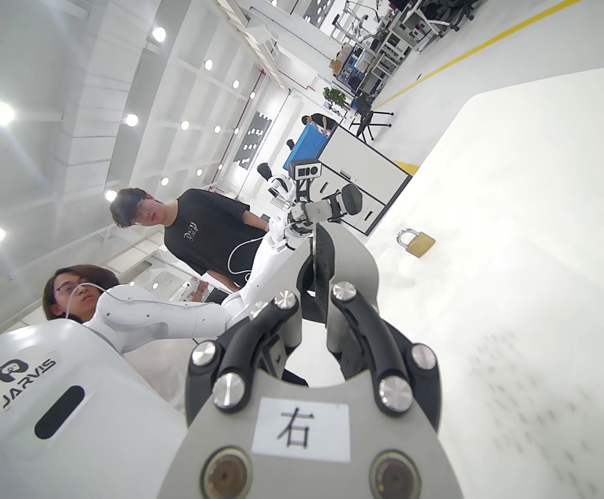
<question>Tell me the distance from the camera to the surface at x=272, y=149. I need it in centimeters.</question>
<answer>578.8 cm</answer>
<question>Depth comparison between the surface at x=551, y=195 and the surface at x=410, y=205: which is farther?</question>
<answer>the surface at x=410, y=205</answer>
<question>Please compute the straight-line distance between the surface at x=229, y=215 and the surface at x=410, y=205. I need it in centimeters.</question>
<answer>91.0 cm</answer>
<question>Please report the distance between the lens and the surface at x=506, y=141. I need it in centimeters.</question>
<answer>35.4 cm</answer>
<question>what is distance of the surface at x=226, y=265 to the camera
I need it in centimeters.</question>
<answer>116.9 cm</answer>
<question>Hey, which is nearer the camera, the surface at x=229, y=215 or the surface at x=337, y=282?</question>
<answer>the surface at x=337, y=282</answer>
